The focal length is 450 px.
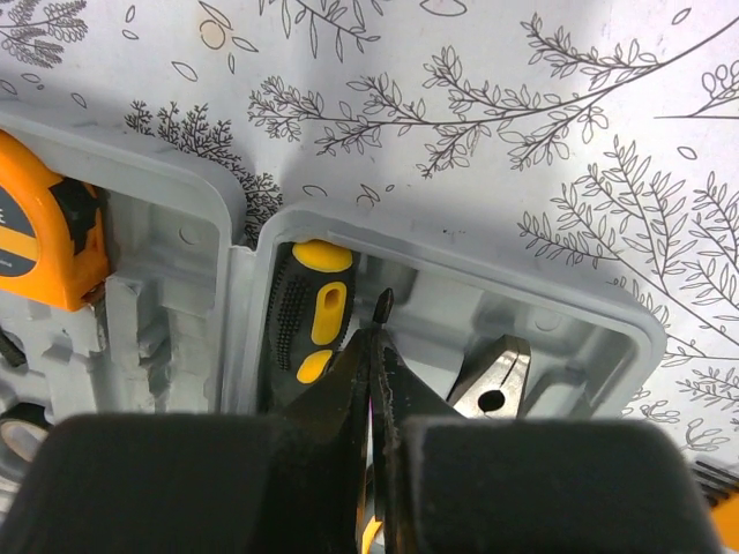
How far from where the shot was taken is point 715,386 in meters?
0.15

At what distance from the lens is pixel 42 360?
0.18 meters

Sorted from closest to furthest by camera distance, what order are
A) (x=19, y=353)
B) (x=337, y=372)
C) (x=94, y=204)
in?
(x=337, y=372)
(x=94, y=204)
(x=19, y=353)

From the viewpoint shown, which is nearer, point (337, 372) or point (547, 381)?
point (337, 372)

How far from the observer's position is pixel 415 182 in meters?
0.14

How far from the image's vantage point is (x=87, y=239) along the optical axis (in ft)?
0.49

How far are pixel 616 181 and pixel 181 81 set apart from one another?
129mm

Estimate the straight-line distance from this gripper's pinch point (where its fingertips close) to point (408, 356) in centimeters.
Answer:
1.8

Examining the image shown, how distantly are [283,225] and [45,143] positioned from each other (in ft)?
0.23

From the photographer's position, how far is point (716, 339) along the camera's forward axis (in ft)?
0.48

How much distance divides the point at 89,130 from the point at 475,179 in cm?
11.4

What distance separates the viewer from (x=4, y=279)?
0.491 ft

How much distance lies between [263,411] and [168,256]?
69 mm

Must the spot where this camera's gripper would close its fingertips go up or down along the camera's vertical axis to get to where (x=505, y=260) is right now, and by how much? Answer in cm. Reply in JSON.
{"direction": "up", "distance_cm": 2.5}

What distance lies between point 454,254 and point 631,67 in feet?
0.21

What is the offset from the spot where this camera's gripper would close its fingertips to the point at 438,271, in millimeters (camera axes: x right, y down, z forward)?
(19, -22, -19)

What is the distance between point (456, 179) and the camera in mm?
134

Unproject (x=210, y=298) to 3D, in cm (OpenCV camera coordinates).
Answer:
(-5.9, 0.6, 16.3)

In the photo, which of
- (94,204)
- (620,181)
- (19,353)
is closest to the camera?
(620,181)

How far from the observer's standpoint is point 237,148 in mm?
141

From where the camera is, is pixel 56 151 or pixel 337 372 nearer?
pixel 337 372

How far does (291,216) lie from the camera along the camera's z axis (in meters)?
0.13

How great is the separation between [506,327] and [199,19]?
134 millimetres

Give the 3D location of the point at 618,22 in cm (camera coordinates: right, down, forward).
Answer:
(5.9, -6.3, 10.8)

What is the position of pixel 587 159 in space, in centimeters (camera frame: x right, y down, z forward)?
(5.9, -3.4, 12.5)

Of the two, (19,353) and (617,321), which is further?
(19,353)

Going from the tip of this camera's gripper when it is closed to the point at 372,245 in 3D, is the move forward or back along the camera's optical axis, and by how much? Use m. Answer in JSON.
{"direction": "back", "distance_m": 0.018}
